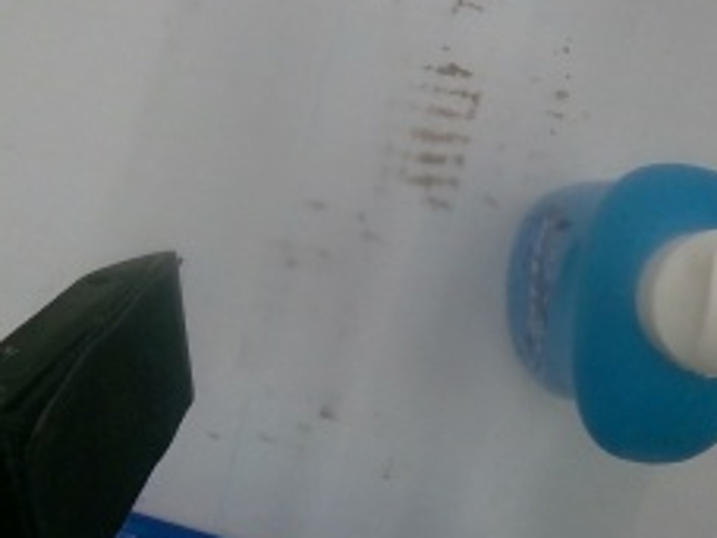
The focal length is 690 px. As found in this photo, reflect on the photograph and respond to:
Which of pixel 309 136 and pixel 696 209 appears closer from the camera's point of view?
pixel 696 209

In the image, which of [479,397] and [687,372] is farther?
[479,397]

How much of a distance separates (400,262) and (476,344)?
0.180 feet

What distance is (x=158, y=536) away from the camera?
340 millimetres

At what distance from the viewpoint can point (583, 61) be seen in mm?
327

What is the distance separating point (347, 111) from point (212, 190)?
0.08 metres

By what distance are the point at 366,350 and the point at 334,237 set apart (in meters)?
0.06

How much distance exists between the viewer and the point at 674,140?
324 millimetres

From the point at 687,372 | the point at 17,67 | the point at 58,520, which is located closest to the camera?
the point at 58,520

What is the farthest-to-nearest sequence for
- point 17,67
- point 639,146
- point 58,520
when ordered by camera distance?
1. point 17,67
2. point 639,146
3. point 58,520

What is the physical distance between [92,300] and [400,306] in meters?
0.26

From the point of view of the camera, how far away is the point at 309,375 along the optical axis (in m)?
0.34

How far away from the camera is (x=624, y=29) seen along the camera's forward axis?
324 millimetres

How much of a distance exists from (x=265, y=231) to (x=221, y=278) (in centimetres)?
3.2

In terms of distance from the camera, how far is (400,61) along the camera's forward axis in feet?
1.10

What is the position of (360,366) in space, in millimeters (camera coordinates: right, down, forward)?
(2, 48, 342)

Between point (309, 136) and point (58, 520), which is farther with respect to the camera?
point (309, 136)

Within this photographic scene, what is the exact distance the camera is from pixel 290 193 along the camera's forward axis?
0.34m

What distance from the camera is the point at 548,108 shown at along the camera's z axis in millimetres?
329

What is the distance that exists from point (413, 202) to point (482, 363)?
0.09 m

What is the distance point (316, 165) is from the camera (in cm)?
34.1

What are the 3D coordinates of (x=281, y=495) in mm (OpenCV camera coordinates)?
(-37, 112, 348)

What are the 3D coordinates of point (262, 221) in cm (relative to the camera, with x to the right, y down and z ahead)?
(-4.7, -2.4, 34.5)
